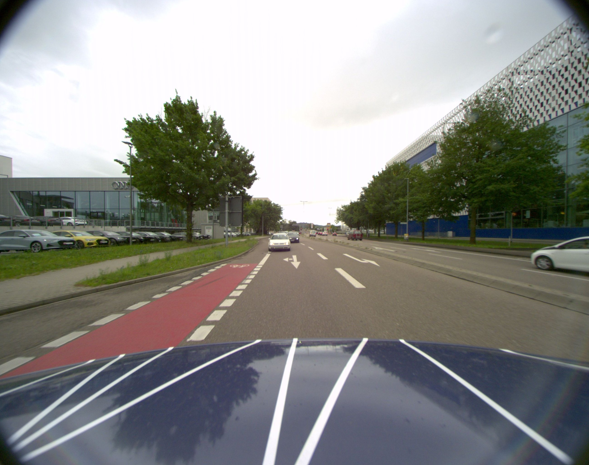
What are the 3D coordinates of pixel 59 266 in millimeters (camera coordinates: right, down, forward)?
(-10016, 1464, 8864)

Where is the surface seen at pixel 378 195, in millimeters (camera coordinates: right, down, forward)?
(17207, -7600, 42231)

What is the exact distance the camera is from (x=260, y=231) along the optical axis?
7442 centimetres

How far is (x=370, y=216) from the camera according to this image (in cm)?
5374

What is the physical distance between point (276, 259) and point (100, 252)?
1107 cm

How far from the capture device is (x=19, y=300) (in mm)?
5131

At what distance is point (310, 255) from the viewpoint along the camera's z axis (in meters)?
13.9

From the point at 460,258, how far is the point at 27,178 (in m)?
67.0

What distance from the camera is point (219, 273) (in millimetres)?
8716

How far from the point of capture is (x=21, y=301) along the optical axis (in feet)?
16.8

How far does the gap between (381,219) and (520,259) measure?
3620 centimetres

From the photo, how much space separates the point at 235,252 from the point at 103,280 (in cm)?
879

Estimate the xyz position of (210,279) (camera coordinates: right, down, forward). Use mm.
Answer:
(-3139, 1745, 7756)

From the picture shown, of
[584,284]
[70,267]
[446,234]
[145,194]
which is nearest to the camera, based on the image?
[584,284]

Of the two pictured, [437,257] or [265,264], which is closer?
[265,264]

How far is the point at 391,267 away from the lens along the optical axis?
9.05 meters

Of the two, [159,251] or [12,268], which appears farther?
[159,251]

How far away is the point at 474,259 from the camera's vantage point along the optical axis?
40.1 ft

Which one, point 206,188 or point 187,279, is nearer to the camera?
point 187,279

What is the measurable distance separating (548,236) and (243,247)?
4180 cm

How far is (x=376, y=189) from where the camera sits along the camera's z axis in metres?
43.6

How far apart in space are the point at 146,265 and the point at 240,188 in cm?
1285

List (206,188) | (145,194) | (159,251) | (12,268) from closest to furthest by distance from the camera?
(12,268) < (159,251) < (206,188) < (145,194)
